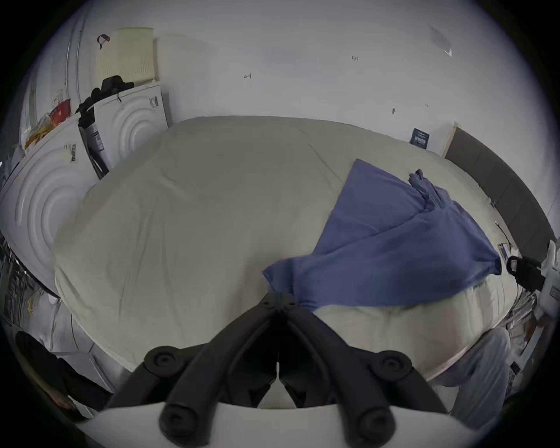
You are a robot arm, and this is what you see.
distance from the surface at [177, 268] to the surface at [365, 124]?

1245 millimetres

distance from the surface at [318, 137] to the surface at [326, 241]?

494 millimetres

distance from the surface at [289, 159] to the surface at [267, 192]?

155 millimetres

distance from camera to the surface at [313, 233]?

257 millimetres

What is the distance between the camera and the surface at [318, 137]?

573 millimetres

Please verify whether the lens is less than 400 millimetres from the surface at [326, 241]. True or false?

true

